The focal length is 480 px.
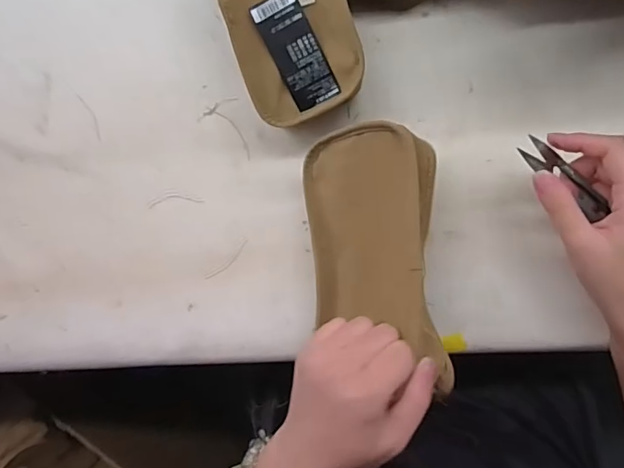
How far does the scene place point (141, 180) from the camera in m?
0.430

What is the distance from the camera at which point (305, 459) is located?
30.7cm

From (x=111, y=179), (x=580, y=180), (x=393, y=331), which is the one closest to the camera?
(x=393, y=331)

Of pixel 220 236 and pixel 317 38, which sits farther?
pixel 220 236

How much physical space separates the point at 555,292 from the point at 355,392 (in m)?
0.198

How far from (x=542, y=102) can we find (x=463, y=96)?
0.062 metres

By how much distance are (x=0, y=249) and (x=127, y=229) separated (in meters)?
0.122

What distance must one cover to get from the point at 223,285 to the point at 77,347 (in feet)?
0.461

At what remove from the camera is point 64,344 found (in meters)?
0.422

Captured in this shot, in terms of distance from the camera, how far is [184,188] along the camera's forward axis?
0.421 metres

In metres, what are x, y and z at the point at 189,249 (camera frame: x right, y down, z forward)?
(-0.105, 0.013, 0.414)

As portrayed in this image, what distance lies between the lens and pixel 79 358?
1.377ft

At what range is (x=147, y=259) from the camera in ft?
1.380

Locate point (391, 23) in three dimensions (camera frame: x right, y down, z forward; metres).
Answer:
(0.067, -0.179, 0.409)

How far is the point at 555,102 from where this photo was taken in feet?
1.257

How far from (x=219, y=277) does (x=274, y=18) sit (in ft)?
0.692

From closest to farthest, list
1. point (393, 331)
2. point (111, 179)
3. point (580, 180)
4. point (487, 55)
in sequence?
point (393, 331) → point (580, 180) → point (487, 55) → point (111, 179)

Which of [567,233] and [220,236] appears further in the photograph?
[220,236]

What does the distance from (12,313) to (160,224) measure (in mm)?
161

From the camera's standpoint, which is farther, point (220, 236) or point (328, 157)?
point (220, 236)

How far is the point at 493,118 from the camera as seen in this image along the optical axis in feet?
1.281

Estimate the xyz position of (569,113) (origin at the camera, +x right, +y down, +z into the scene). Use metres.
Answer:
(0.204, -0.095, 0.381)

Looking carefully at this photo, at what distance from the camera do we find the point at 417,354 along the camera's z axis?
29.0 cm
